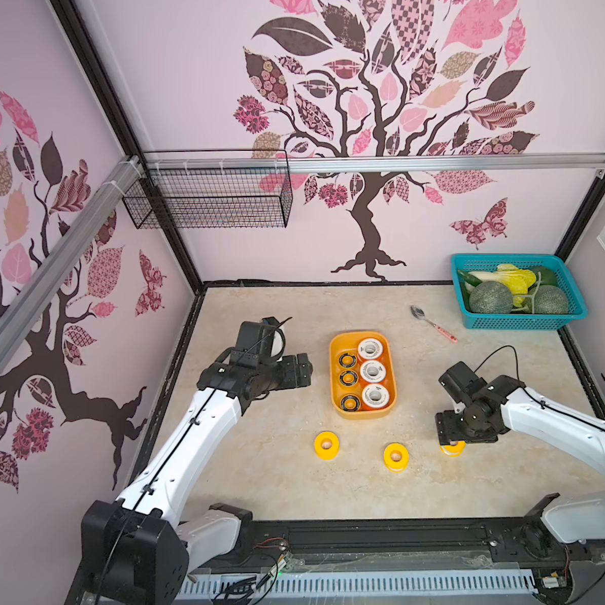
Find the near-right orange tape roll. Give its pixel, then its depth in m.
(374, 396), 0.929 m
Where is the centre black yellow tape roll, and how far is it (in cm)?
(351, 402), 94.6 cm
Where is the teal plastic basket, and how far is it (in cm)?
(494, 291), 102.7 cm
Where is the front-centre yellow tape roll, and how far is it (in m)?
(400, 465), 0.848 m
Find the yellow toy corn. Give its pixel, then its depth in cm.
(519, 281), 110.9 cm
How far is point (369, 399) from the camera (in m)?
0.908
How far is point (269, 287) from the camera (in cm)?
126.2
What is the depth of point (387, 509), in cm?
80.1
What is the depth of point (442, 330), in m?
1.104
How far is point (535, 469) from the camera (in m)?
0.850
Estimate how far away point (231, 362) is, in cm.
61.8
